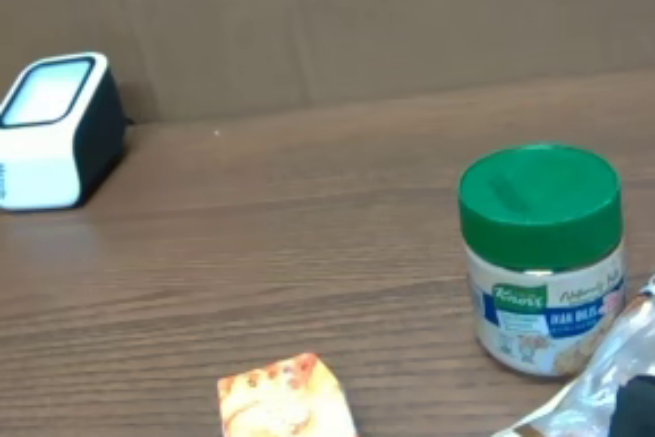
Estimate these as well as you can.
(1) If an object at the centre and the white box-shaped barcode scanner were listed from left to right, would the white box-shaped barcode scanner be listed after or before the centre object?
Solution: Before
(2) If the image were rotated 180 degrees in its own plane, which side of the jar would the white box-shaped barcode scanner be on, right or left?
Solution: Right
(3) If an editor dragged the two together until they overlapped, respecting occlusion by depth, which of the white box-shaped barcode scanner or the jar would get covered?
Solution: The white box-shaped barcode scanner
(4) If the white box-shaped barcode scanner were perfectly sharp in this shot, would any blur on the jar come from it being behind the focus or in front of the focus?
Solution: In front of the focus
